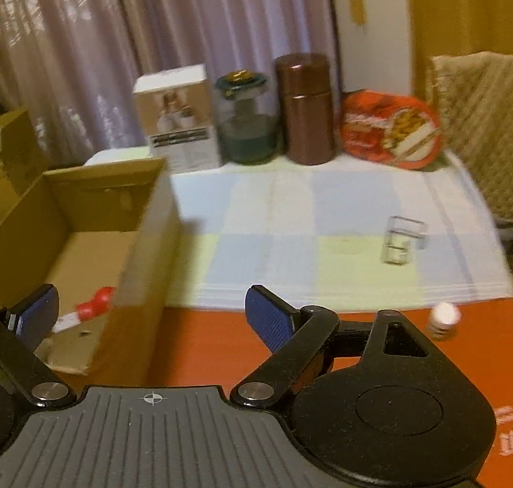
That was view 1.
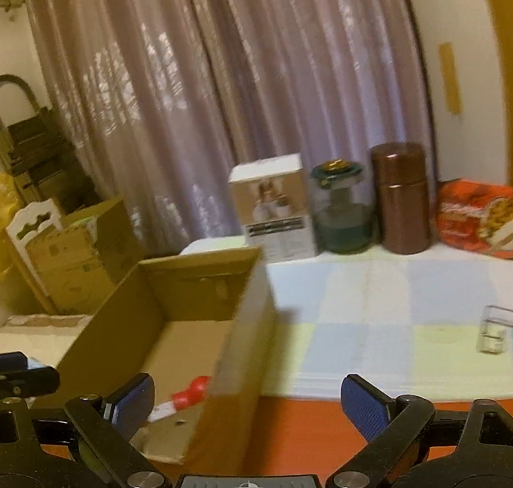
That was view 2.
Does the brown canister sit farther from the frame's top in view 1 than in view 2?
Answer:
no
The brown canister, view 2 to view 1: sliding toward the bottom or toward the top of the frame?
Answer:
toward the top
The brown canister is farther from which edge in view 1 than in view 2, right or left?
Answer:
right
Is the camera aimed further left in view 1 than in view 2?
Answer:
no
